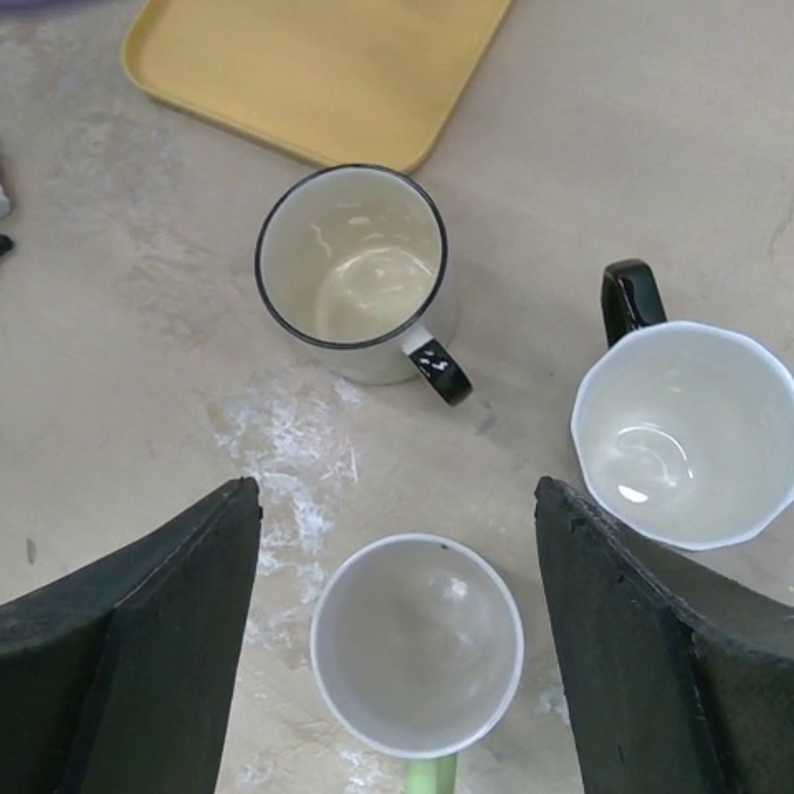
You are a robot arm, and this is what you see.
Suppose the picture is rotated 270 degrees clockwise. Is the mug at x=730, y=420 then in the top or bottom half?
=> top
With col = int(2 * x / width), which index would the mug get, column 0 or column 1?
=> column 1
